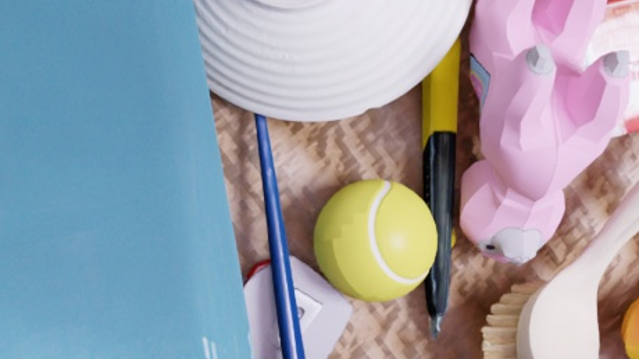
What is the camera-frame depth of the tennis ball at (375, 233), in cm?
67.6
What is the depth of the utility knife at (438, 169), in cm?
70.4
